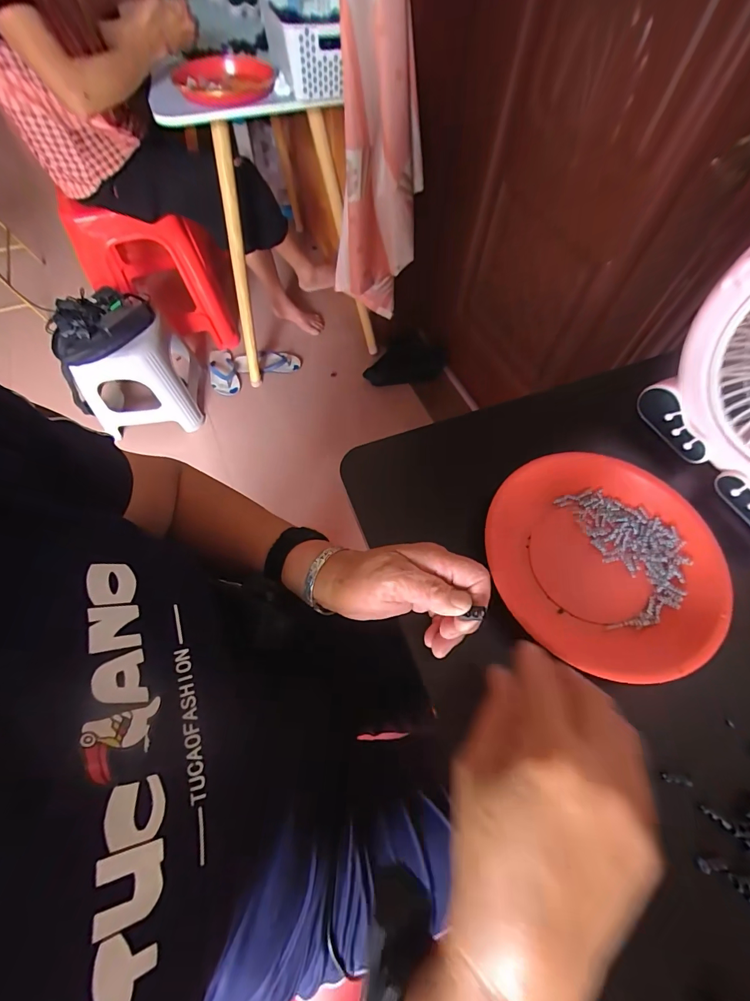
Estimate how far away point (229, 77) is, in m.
0.780
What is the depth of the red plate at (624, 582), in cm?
34.2
